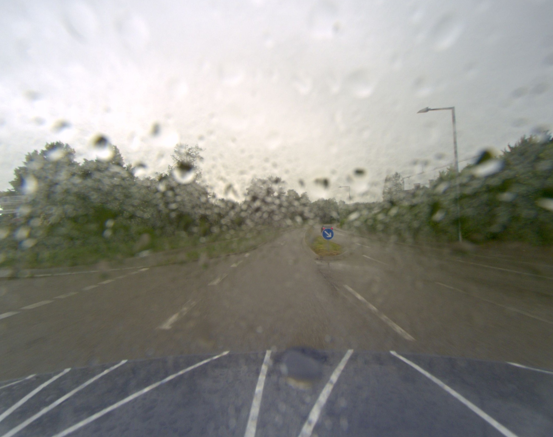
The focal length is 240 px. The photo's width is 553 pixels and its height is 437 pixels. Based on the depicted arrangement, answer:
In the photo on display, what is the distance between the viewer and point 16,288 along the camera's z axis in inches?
267

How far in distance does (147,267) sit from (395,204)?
2943 centimetres

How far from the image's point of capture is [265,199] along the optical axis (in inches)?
2338

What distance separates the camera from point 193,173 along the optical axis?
20.7m

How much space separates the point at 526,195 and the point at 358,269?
8.19 metres

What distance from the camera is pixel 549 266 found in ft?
27.6

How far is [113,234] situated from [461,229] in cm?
2132

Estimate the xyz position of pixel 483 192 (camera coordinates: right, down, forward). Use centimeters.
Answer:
(1061, -130, 1279)

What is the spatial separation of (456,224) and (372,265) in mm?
8484

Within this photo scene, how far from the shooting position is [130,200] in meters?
21.1

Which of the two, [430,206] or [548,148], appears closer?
[548,148]

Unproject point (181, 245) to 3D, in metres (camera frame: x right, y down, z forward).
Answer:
(-7.07, 1.98, 17.56)

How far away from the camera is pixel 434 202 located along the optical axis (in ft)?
57.7

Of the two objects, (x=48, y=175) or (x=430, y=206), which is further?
(x=48, y=175)

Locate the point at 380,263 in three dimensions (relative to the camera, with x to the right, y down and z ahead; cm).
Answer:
(432, 190, 1014)

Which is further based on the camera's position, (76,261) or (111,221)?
(111,221)

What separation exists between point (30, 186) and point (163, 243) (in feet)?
60.5

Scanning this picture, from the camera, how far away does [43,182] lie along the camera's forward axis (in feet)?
75.2

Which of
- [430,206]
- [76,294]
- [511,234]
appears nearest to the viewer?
[76,294]

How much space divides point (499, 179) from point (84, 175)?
28.9 metres

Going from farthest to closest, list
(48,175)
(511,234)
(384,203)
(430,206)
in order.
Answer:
(384,203)
(48,175)
(430,206)
(511,234)

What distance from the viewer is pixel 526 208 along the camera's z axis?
421 inches

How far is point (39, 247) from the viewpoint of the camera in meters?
12.1
